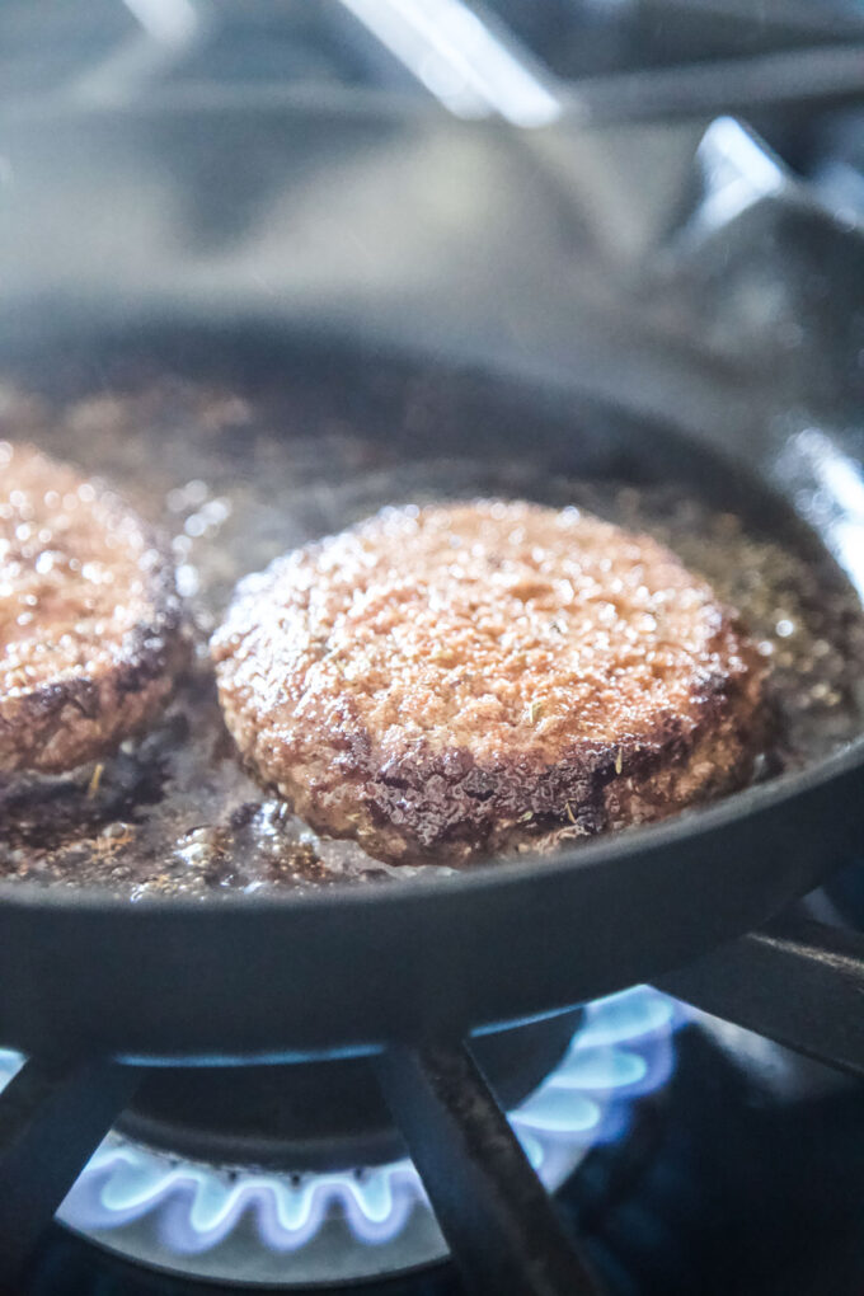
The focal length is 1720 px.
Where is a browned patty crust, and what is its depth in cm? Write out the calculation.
Pixel: (487, 679)
Edges: (219, 675), (759, 688)
Size in pixels = √((759 - 219)² + (688 - 675)²) = 540 px
Physical size ≈ 9.8 cm
Distance from the camera = focal length × physical size / size in pixels = 1720 × 9.8 / 540 = 31.2 cm
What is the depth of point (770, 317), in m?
0.402
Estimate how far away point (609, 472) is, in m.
0.410
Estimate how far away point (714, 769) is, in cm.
30.6
